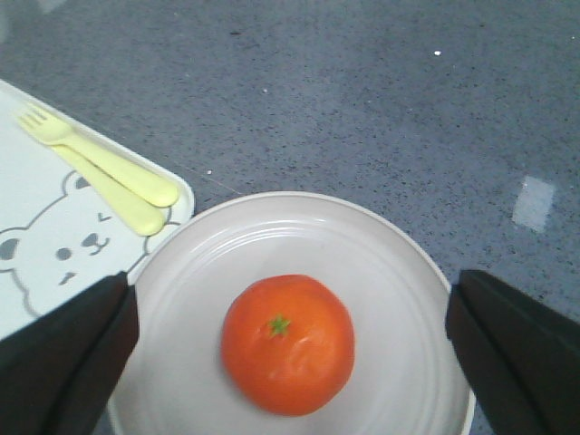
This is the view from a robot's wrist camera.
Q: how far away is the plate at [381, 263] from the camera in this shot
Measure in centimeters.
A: roughly 28.4 cm
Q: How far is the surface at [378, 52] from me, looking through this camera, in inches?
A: roughly 17.1 in
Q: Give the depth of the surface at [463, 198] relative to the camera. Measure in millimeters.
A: roughly 325 mm
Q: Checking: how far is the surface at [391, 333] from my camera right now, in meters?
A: roughly 0.263 m
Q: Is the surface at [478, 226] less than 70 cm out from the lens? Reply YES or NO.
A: YES
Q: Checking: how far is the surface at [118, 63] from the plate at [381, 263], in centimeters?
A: roughly 31.4 cm
